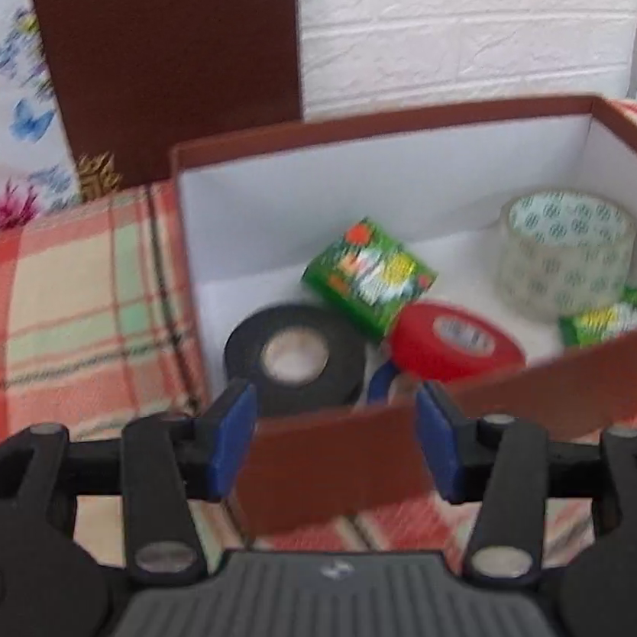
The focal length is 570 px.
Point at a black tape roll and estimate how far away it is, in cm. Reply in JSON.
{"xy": [295, 358], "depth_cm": 29.4}
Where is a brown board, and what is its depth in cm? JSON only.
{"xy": [165, 21], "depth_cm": 38.9}
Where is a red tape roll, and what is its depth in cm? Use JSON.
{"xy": [455, 343], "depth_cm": 27.5}
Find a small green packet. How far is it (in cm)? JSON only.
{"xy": [604, 319], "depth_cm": 30.7}
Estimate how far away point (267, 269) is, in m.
0.363
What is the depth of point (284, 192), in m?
0.325
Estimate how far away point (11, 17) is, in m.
0.336
